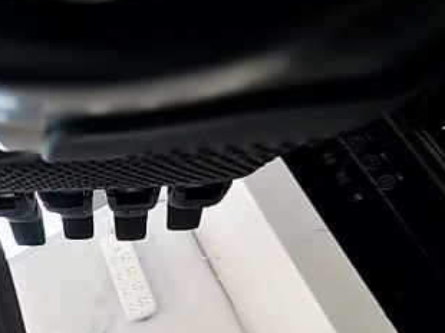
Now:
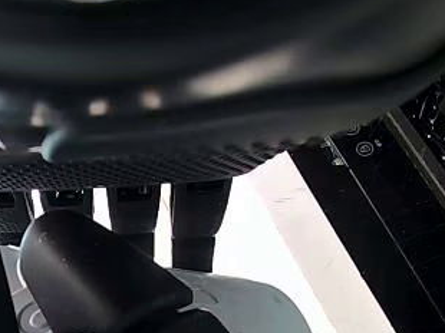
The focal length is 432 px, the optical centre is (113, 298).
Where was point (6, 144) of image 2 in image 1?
on the gripper
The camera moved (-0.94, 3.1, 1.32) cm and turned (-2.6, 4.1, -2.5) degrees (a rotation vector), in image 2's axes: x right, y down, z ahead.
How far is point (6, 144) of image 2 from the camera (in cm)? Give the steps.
In image 1: it moves with the camera, so can't triangulate
Depth by eye ~ 6.0 cm
